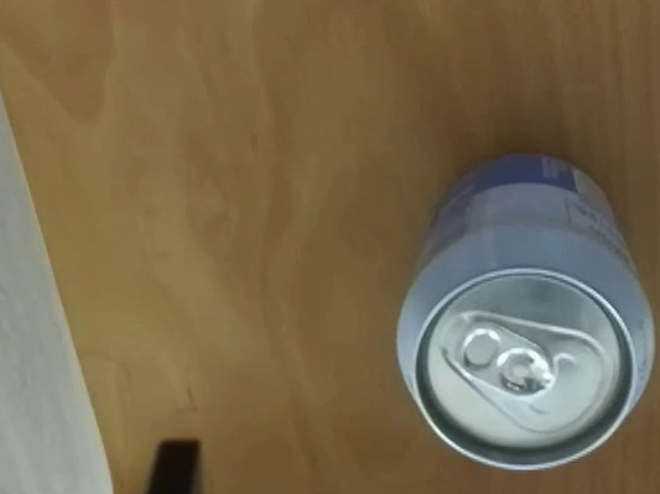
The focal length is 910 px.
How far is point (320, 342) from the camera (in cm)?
36.5
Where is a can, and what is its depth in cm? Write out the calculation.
Pixel: (525, 326)
Endpoints: (399, 361), (635, 271)
Apparent span = sqrt((635 - 399)^2 + (361 - 271)^2) = 253 px
Actual span ≈ 6.8 cm
Distance = focal length * actual span / apparent span = 910 * 6.8 / 253 = 24.5 cm
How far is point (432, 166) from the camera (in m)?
0.328
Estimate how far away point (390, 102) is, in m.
0.321
